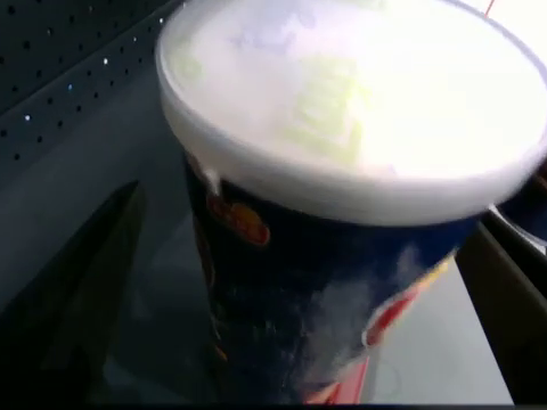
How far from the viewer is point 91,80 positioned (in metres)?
0.371

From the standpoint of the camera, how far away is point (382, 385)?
240 mm

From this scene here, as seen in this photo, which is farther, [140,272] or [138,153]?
[138,153]

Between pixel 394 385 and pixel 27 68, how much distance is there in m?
0.363

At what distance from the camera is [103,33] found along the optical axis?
37.0cm

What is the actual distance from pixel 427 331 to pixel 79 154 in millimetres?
323

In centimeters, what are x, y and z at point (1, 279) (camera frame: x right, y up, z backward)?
(-18.6, -5.1, -25.2)

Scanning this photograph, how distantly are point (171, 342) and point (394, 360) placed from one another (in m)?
0.147

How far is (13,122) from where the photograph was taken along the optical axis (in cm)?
30.1

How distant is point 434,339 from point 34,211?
313mm

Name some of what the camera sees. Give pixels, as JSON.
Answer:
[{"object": "can", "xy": [357, 216]}]

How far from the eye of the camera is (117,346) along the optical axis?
0.228 m

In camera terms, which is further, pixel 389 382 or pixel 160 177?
pixel 160 177

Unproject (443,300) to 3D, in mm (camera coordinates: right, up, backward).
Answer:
(127, -71, -284)

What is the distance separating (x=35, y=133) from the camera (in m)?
0.323

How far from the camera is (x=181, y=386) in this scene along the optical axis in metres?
0.217

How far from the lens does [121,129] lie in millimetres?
365

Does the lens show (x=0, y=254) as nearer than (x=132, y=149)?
Yes
